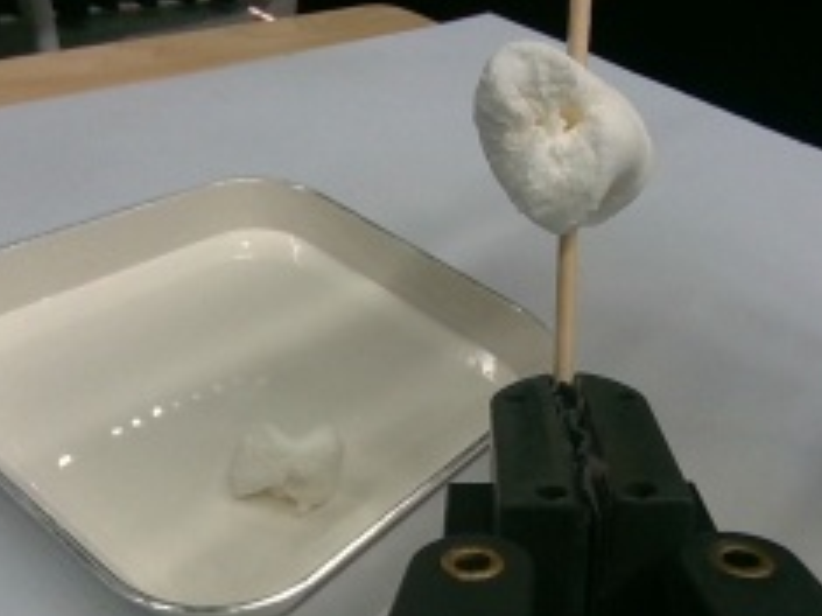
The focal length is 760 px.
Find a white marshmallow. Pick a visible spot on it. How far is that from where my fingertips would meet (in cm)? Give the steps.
Where the fingertips would meet: at (557, 431), depth ~ 11.2 cm
White marshmallow: at (285, 467), depth ~ 18.5 cm
Ahead = object depth - fingertip depth = 18.5 - 11.2 = 7.3 cm
Right of the fingertips ~ -6.0 cm
Down from the fingertips ~ 1.0 cm
Total distance = sqrt(ahead**2 + right**2 + down**2) = sqrt(7.3**2 + (-6.0)**2 + 1.0**2) = 9.5 cm
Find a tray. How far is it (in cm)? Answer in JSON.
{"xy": [225, 309], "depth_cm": 25.2}
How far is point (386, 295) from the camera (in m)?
0.27
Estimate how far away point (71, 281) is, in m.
0.24
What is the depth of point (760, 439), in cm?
25.7
